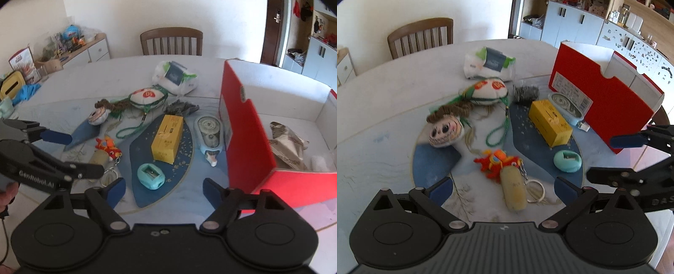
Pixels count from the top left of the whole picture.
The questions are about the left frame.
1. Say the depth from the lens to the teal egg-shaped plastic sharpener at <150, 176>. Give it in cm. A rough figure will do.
20 cm
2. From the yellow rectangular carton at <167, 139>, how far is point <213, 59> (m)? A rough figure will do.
0.44 m
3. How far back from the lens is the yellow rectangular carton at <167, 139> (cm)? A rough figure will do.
22 cm
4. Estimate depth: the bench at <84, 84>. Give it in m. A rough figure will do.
0.44 m
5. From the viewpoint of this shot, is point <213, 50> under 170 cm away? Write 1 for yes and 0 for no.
1
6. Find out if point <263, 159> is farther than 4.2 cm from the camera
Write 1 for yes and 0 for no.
1
